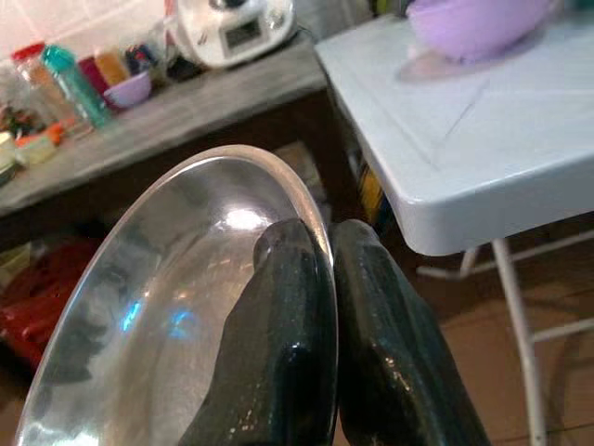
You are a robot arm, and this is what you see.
**Depth estimate for point [372, 234], please. Give it in mm.**
Around 88 mm.

**how far is it point [498, 105] to point [372, 234]
Give it in mm.**
Around 264 mm.

**How far away from the viewer does point [45, 249] sit, in mm?**
Around 1063 mm.

**camera to point [32, 122] distance pls
Give it in mm.**
Around 1099 mm.

**How much farther off is point [95, 140] than point [356, 424], in mm?**
Around 756 mm.

